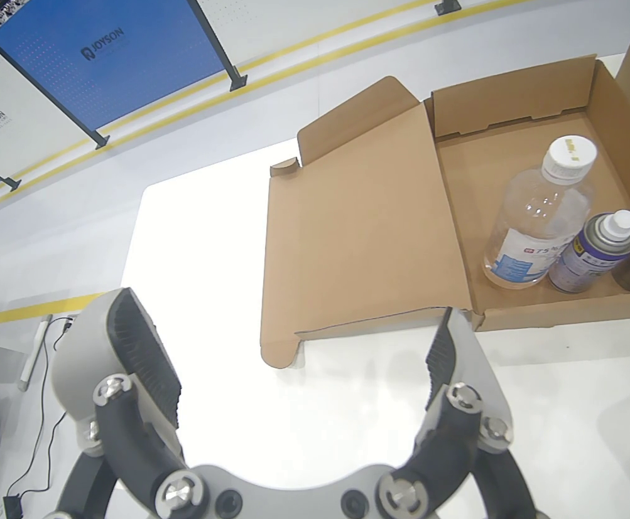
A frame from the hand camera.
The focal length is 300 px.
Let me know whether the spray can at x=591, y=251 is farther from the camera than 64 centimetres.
no
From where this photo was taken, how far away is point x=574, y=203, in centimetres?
23.7
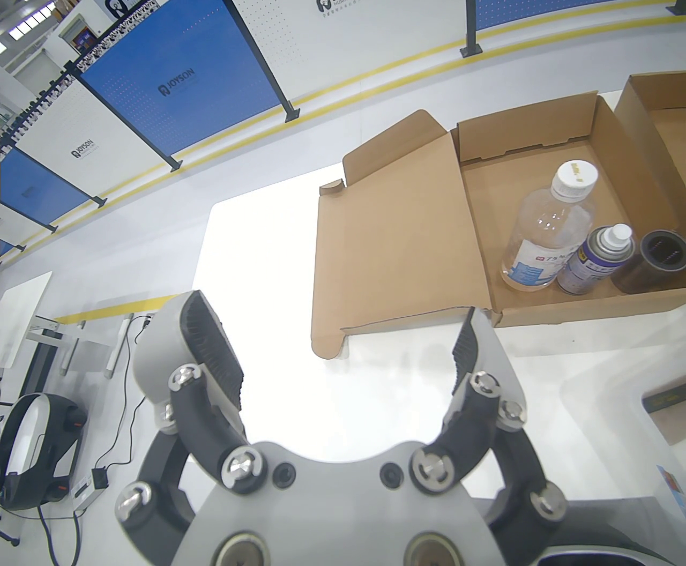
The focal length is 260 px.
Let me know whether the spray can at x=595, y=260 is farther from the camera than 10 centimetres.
yes
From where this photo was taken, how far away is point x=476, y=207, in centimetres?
40.8
